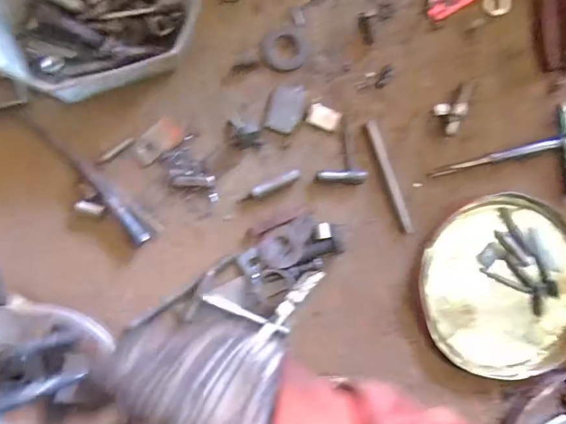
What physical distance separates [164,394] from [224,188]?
229 millimetres

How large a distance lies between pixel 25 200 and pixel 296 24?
324 millimetres

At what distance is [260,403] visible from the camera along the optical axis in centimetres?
23.2

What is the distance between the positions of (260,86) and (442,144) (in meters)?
0.203

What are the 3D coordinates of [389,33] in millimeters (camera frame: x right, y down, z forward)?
(108, -183, 420)

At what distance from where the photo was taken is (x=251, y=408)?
228 millimetres

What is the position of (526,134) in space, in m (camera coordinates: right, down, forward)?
(0.258, -0.082, 0.444)

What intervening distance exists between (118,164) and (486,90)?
386mm

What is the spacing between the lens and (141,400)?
0.215 metres

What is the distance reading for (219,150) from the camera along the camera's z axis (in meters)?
0.410

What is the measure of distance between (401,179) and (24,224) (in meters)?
0.382

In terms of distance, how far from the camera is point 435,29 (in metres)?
0.421

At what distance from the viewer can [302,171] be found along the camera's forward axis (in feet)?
1.376

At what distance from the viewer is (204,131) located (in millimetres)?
410

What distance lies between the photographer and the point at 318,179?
0.421 metres

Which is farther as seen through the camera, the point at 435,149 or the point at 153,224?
the point at 435,149

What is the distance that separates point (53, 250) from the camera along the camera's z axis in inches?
15.19

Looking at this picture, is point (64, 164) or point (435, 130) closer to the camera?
point (64, 164)

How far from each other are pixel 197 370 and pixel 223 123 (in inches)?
10.19

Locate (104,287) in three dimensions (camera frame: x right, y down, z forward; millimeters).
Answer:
(-177, 75, 390)

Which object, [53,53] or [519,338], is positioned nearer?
[53,53]
